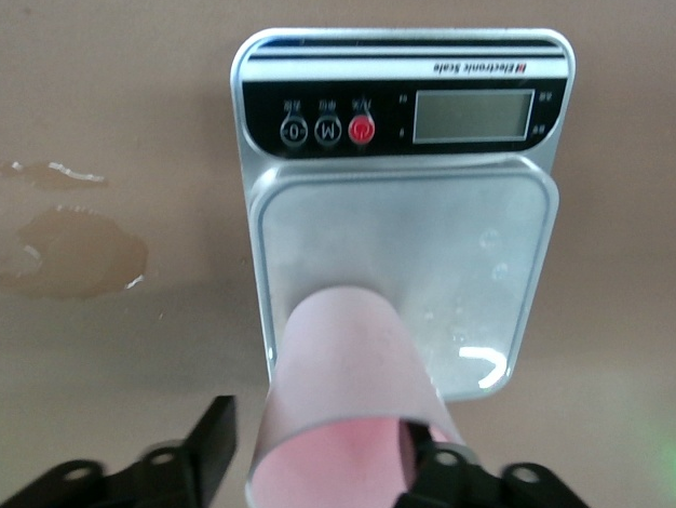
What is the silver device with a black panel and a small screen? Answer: An electronic scale
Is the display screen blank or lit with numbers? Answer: Blank
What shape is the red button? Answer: Round
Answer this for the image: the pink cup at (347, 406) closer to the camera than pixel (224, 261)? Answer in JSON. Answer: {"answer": true}
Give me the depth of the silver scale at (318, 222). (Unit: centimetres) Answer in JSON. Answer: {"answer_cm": 18.7}
